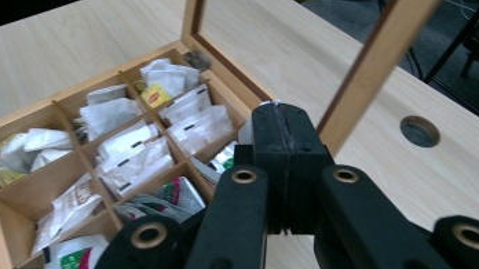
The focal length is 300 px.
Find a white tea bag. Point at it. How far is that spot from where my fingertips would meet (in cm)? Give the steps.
Where the fingertips would meet: at (273, 130), depth ≈ 11.2 cm
White tea bag: at (44, 138), depth ≈ 27.9 cm
Forward = object depth − fingertip depth = 27.9 − 11.2 = 16.7 cm
Right of the fingertips ≈ -20.1 cm
Down from the fingertips ≈ 2.0 cm
Distance = √(forward² + right² + down²) = √(16.7² + (-20.1)² + 2.0²) = 26.2 cm
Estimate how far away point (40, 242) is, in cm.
25.0
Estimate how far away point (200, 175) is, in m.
0.25
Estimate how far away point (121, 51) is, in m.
0.46
